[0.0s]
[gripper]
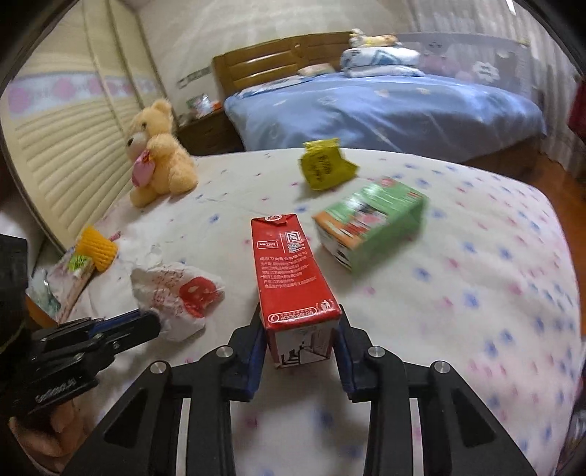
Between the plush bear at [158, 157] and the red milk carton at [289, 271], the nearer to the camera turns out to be the red milk carton.
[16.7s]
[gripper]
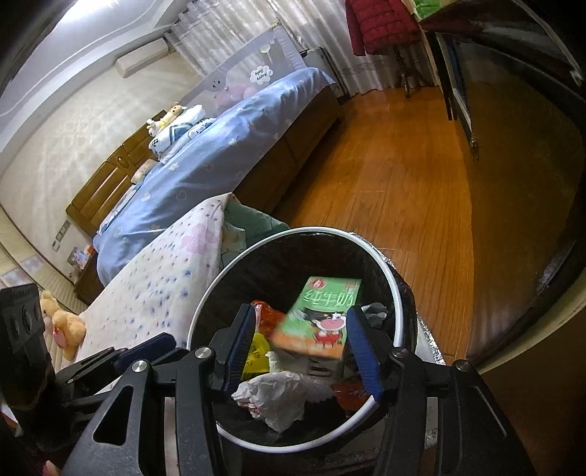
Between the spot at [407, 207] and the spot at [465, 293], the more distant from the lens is the spot at [407, 207].
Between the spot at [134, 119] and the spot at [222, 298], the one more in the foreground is the spot at [222, 298].
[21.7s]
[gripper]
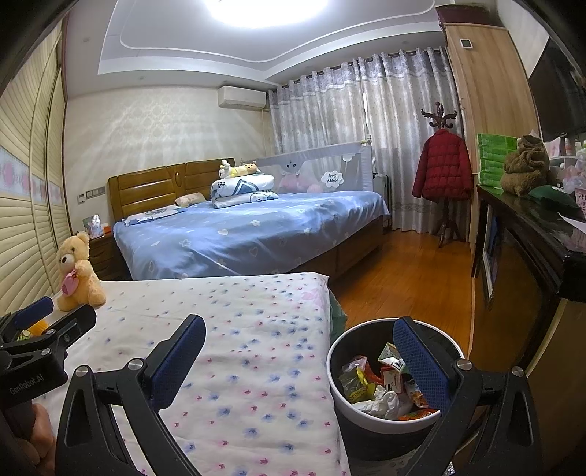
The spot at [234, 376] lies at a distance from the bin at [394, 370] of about 0.21 meters.
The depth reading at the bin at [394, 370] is 0.26 meters.
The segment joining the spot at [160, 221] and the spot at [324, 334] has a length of 1.62 meters.
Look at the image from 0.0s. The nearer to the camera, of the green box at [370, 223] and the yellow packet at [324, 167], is the green box.
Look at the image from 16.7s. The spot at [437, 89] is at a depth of 1.21 meters.
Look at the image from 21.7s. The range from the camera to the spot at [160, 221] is 1.48 meters.
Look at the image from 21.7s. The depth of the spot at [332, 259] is 1.20 meters.
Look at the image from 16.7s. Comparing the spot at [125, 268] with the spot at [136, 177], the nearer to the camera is the spot at [125, 268].
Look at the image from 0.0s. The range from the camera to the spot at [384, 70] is 1.06 meters.
